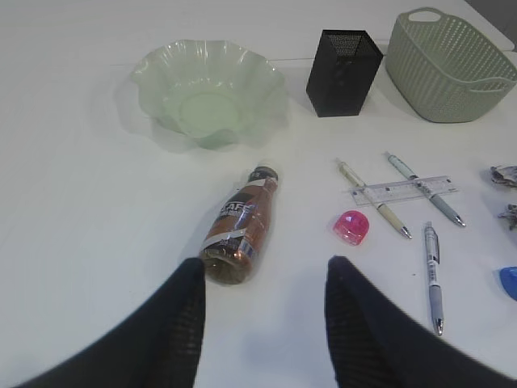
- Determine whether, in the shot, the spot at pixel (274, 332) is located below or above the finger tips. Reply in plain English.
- The spot at pixel (274, 332) appears below the finger tips in the shot.
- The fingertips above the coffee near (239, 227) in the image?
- No.
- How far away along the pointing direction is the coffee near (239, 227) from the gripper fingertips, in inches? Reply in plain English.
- Ignoring sideways offset, the coffee near (239, 227) is ahead of the fingertips along the approach axis by 10.2 inches.
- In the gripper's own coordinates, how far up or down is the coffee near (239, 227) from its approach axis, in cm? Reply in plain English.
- The gripper's vertical error to the coffee near (239, 227), expressed in its own frame, is 11.6 centimeters down.
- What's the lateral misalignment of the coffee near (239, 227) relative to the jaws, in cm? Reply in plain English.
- With respect to the gripper tips, the lateral displacement of the coffee near (239, 227) is 2.4 centimeters to the left.
